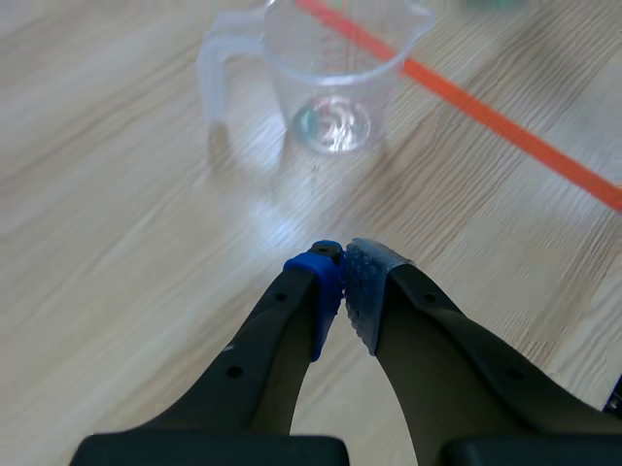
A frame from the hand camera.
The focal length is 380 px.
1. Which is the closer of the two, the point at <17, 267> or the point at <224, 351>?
The point at <224, 351>.
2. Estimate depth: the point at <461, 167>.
Approx. 28.6 cm.
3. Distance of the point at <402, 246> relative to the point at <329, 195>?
Approx. 6.2 cm.
